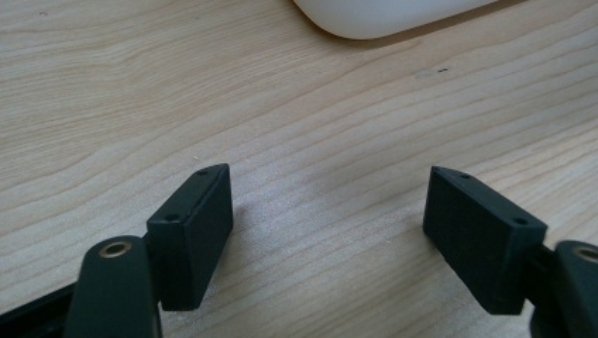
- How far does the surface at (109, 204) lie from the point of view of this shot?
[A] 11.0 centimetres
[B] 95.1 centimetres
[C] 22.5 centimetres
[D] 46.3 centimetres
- [A]
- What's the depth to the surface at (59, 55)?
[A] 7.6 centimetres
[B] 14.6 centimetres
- [B]
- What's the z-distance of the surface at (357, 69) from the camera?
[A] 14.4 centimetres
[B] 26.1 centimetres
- [A]
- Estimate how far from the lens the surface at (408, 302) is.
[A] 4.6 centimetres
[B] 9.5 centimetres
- [B]
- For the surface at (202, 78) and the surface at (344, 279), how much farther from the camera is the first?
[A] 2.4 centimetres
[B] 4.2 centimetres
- [B]
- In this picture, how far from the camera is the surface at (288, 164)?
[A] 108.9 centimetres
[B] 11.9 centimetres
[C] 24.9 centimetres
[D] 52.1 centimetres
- [B]
